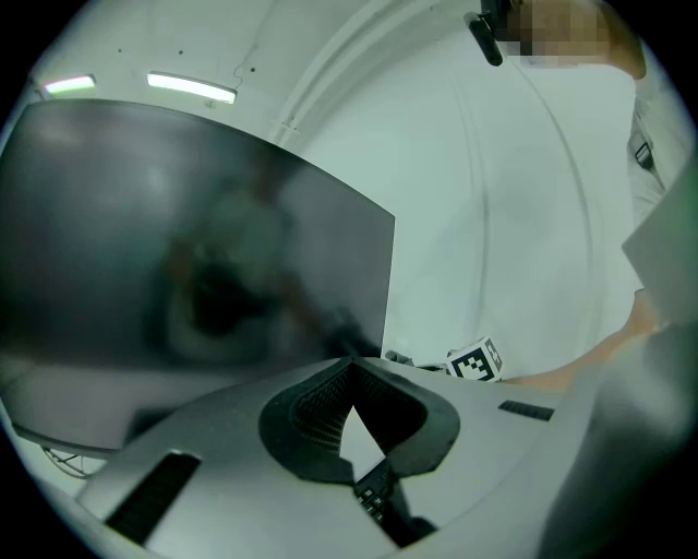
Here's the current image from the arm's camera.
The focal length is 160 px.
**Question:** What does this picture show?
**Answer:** It shows a gripper's dark jaws in front of a large dark screen, with a person partly visible at the right.

**Question:** which one is more distant the spot at column 276, row 259 or the monitor at column 196, row 263
**Answer:** spot at column 276, row 259

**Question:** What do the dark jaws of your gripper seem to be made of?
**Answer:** Black plastic or rubber

**Question:** Would you say the spot at column 446, row 201 or the spot at column 416, row 197 is farther from the camera?
**Answer:** spot at column 416, row 197

**Question:** How far away from the viewer does the spot at column 372, row 209 sit? (Unit: metres) Just the number.
**Answer:** 0.269

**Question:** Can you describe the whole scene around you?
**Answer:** You are looking past a gripper at a big, dark, glossy screen that reflects a person, in a room with pale walls and bright ceiling lights. A person with a blurred face is partly in view on the right. Near the screen's lower right corner is a small white block with black square markings.

**Question:** How far away from the viewer does the spot at column 373, row 216 sit? (Unit: metres) Just the number.
**Answer:** 0.271

